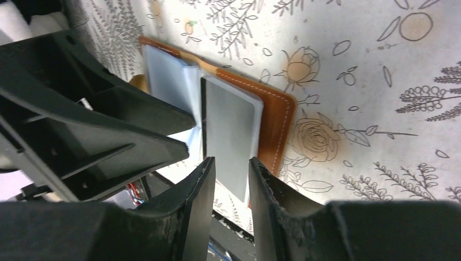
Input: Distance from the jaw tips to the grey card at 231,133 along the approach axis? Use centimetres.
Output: 2.1
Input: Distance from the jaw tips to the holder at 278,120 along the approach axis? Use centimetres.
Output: 1.1
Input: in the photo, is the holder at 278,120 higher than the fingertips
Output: yes
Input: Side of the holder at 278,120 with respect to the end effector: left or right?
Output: right
